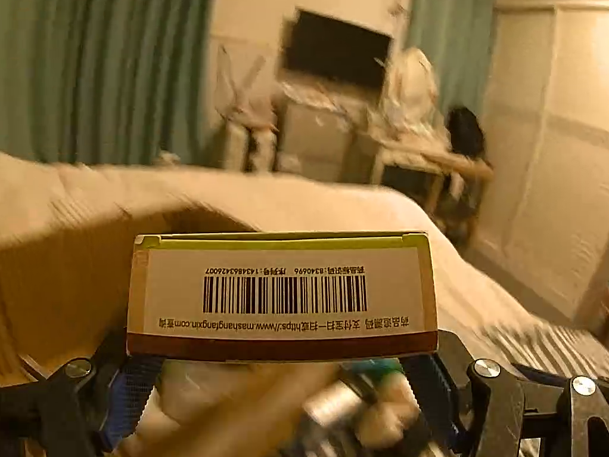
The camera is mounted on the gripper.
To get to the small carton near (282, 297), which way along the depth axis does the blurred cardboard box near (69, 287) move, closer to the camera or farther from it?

closer

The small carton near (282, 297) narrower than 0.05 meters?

yes

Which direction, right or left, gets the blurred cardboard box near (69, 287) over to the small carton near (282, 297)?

right

